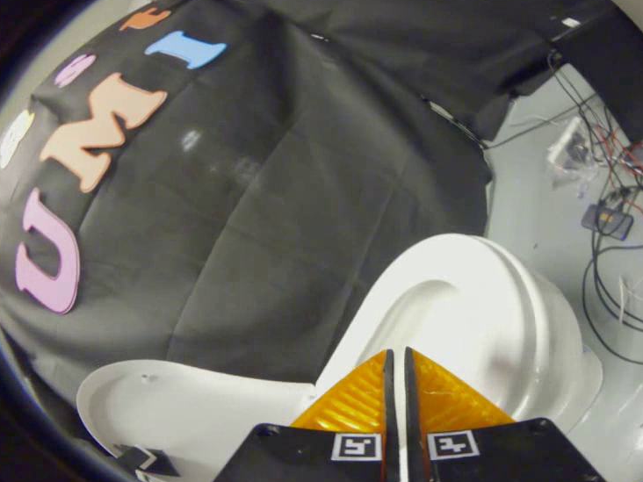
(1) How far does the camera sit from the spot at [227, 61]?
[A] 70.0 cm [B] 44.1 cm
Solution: [A] 70.0 cm
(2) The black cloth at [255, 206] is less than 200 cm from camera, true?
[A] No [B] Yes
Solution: [B] Yes
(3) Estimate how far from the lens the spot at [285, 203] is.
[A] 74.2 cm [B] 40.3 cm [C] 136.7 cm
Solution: [A] 74.2 cm
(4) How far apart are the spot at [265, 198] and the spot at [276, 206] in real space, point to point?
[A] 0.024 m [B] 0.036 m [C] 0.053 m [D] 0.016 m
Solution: [B] 0.036 m
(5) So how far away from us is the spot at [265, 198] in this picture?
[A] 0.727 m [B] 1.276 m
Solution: [A] 0.727 m
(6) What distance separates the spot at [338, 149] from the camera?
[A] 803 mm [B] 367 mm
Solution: [A] 803 mm
